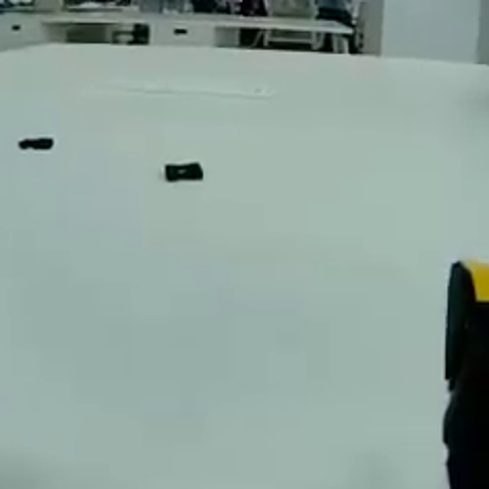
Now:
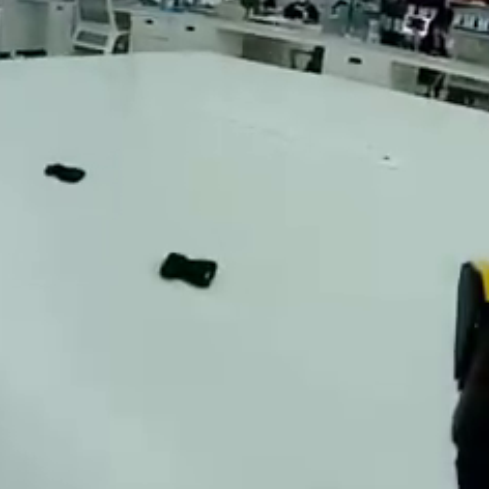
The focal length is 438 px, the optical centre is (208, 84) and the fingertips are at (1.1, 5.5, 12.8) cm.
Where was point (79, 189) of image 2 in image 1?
[52, 156]
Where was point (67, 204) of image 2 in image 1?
[44, 172]
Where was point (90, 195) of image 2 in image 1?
[61, 161]
